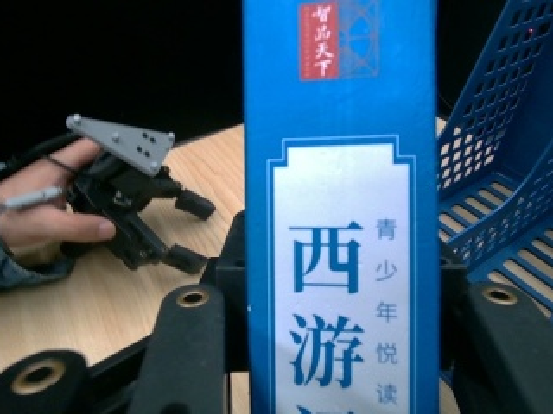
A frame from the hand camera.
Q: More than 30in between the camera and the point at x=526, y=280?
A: No
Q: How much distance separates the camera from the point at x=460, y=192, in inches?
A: 16.8in
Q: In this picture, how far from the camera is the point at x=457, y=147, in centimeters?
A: 37.9cm
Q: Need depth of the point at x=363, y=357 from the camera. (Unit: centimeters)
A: 6.6cm
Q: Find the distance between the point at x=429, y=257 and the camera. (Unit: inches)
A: 2.5in
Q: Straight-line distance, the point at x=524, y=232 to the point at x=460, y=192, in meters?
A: 0.081m
